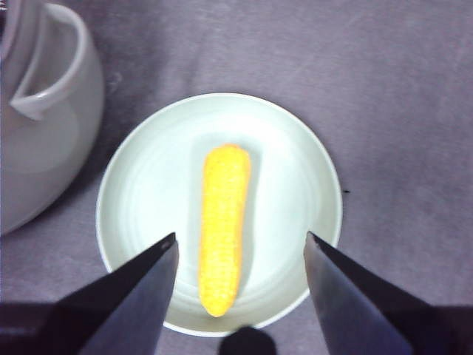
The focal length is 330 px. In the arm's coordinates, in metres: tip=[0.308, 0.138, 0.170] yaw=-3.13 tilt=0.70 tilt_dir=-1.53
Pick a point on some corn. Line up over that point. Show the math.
Corn: pixel (227, 166)
Where the gripper would land: (244, 267)
Offset right in the picture ≈ -0.014 m
Offset up in the picture ≈ 0.075 m
Picture right, in the arm's axes = (cos(yaw), sin(yaw)) = (cos(-3.13), sin(-3.13)) = (-1.000, -0.012)
Picture up, in the arm's axes = (-sin(yaw), cos(yaw)) = (0.012, -1.000)
Move = offset right * picture right + offset up * picture up = -0.014 * (-1.000, -0.012) + 0.075 * (0.012, -1.000) = (0.015, -0.075) m
Goal = tip + move = (0.308, 0.138) + (0.015, -0.075) = (0.323, 0.063) m
Length of the move = sqrt(0.015^2 + (-0.075)^2) = 0.076 m
Already lined up (within 0.02 m)? 0.076 >= 0.02, so no
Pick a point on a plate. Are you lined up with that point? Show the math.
Plate: pixel (150, 199)
Where the gripper would land: (244, 267)
Offset right in the picture ≈ -0.084 m
Offset up in the picture ≈ 0.058 m
Picture right, in the arm's axes = (cos(yaw), sin(yaw)) = (cos(-3.13), sin(-3.13)) = (-1.000, -0.012)
Picture up, in the arm's axes = (-sin(yaw), cos(yaw)) = (0.012, -1.000)
Move = offset right * picture right + offset up * picture up = -0.084 * (-1.000, -0.012) + 0.058 * (0.012, -1.000) = (0.085, -0.057) m
Goal = tip + move = (0.308, 0.138) + (0.085, -0.057) = (0.393, 0.081) m
Length of the move = sqrt(0.085^2 + (-0.057)^2) = 0.102 m
Lined up (within 0.02 m)? 0.102 >= 0.02, so no
